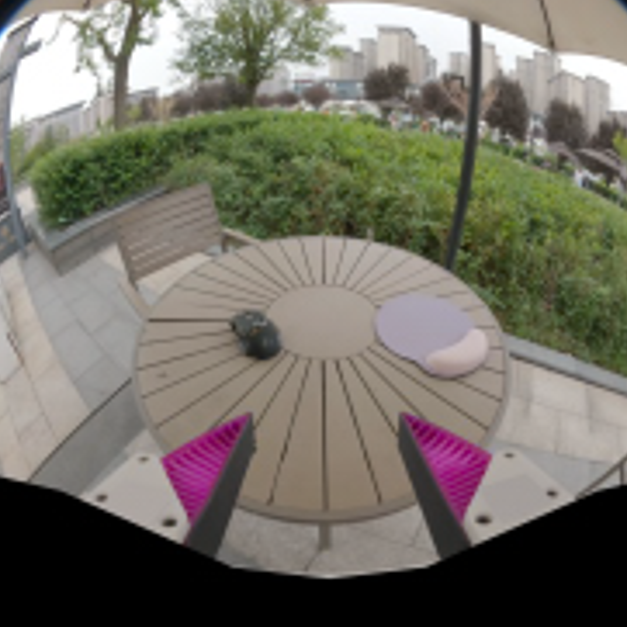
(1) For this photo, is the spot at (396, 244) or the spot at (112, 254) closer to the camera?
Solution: spot at (396, 244)
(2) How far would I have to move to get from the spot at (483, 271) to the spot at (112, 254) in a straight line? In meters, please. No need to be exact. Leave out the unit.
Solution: 3.2
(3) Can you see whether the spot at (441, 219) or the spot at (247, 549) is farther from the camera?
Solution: spot at (441, 219)
